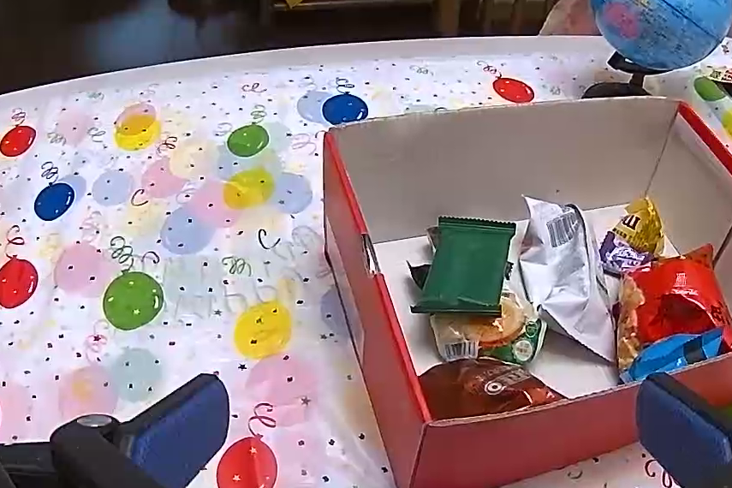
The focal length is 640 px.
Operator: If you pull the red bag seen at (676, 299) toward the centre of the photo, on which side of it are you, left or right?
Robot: left
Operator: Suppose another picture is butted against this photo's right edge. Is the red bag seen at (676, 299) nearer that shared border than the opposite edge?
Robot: yes
